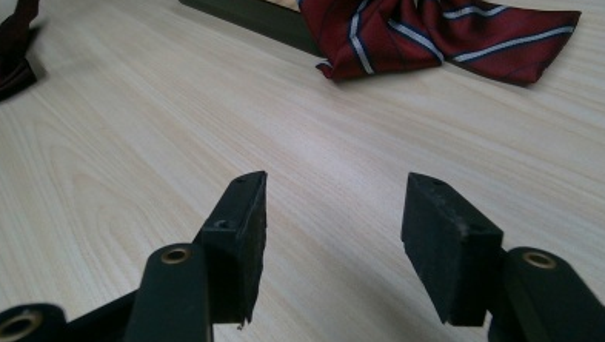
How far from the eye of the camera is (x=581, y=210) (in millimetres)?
136

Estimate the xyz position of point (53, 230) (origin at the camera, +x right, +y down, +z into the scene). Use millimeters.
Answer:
(-145, 35, 193)

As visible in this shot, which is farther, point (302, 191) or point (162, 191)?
point (162, 191)

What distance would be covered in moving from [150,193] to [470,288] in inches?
6.82

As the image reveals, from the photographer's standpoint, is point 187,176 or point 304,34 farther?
point 304,34

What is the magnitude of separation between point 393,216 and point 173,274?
11.2cm

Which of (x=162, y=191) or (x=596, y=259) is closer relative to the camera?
(x=596, y=259)

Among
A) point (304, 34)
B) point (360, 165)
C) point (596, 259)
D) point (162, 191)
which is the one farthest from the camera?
point (304, 34)

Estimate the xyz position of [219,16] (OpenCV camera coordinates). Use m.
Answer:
(-0.068, -0.126, 0.272)

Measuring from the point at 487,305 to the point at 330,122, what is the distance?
13.3 centimetres

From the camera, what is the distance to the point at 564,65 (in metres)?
0.17

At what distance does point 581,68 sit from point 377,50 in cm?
10.4

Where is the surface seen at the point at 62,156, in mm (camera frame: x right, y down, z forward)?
(-163, -10, 226)

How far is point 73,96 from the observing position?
26.2cm

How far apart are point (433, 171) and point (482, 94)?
5.5 cm

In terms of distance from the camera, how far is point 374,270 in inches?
5.59

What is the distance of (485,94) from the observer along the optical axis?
17.6 cm

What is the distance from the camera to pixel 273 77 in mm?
221

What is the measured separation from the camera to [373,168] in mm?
168

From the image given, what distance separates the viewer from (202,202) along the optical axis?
0.18m

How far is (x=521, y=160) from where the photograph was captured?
0.15 m

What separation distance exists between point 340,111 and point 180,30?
172mm

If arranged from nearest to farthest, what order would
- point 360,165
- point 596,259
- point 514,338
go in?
point 514,338
point 596,259
point 360,165
